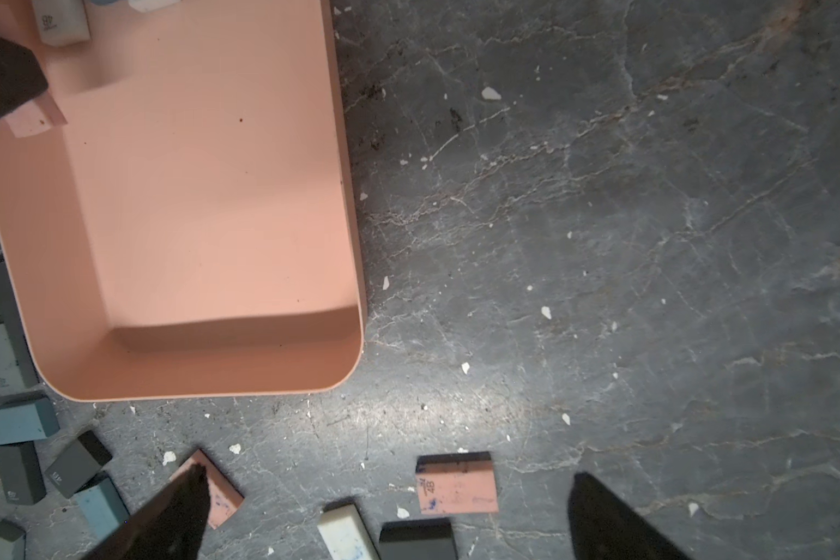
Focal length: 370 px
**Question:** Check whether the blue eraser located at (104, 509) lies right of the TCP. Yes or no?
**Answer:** No

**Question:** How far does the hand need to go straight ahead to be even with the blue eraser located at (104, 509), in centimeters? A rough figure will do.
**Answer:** 10 cm

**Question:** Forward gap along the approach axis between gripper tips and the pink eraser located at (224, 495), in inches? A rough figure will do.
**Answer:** 4 in

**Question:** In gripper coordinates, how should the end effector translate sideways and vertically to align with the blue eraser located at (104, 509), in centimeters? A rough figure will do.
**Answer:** 20 cm left, then 16 cm down

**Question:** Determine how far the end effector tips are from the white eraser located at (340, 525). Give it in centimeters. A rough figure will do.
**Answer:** 16 cm

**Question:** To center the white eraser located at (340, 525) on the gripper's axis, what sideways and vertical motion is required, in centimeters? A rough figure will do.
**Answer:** 3 cm left, then 14 cm down

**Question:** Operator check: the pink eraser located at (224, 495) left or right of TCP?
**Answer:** Left

